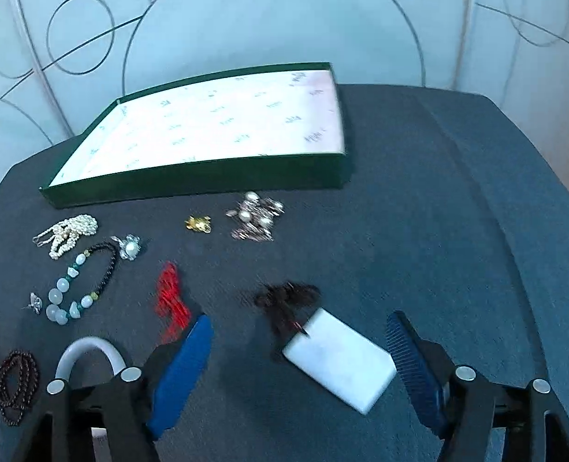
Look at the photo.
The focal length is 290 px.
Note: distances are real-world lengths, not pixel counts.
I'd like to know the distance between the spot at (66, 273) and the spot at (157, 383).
~0.213 m
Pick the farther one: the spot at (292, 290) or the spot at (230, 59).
the spot at (230, 59)
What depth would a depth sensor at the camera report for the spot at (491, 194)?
~0.206 m
